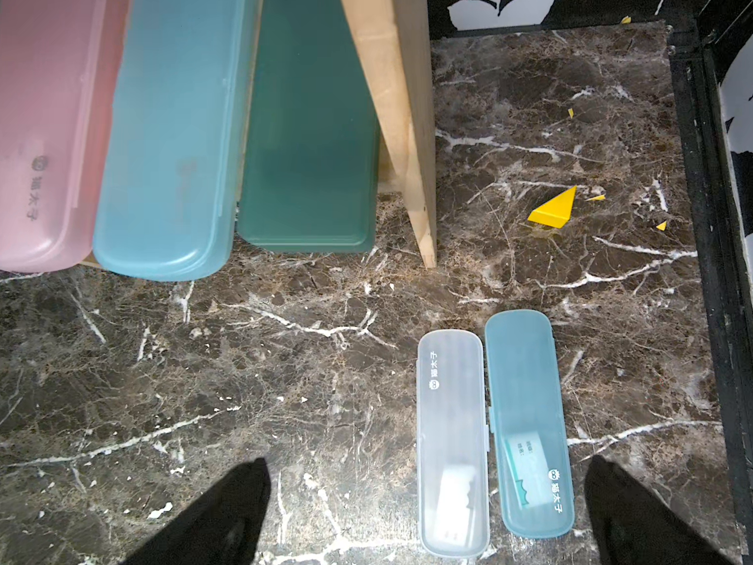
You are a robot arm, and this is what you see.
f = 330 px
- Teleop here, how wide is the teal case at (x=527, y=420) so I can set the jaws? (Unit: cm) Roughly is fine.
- It's about 8 cm across.
